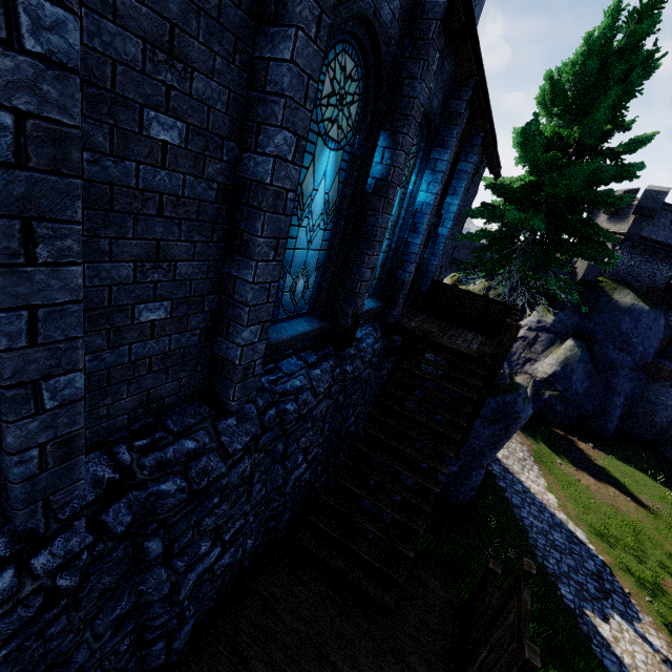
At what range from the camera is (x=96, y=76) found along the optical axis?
2.09 metres

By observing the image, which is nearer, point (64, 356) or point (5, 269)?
point (5, 269)

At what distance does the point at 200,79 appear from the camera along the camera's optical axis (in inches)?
104

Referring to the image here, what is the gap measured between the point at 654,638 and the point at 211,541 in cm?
1622

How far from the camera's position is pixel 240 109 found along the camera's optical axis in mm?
3064

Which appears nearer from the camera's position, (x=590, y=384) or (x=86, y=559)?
(x=86, y=559)

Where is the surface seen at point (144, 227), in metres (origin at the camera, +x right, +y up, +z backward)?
(-1.55, 0.88, -2.71)

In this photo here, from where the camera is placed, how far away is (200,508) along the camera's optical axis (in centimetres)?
376

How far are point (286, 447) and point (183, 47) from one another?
16.0ft

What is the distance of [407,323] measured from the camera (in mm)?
9688

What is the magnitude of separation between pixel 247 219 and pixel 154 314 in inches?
49.8

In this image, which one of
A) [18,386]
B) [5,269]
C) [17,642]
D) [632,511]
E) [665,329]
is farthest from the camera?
[665,329]

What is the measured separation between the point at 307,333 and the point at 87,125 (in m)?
3.81

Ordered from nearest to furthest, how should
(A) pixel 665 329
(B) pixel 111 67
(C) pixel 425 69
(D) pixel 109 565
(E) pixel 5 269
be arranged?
(E) pixel 5 269 < (B) pixel 111 67 < (D) pixel 109 565 < (C) pixel 425 69 < (A) pixel 665 329

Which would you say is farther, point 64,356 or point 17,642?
point 17,642

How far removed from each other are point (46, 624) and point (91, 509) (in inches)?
31.9

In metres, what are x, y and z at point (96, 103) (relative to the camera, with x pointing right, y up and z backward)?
(-1.53, 1.48, -2.14)

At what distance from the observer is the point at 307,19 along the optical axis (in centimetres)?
278

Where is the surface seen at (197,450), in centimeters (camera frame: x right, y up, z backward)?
(-151, -125, -367)

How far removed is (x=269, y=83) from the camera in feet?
9.63

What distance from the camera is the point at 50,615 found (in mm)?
2627

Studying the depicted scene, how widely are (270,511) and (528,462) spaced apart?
60.9ft

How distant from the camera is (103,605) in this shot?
3.11 meters
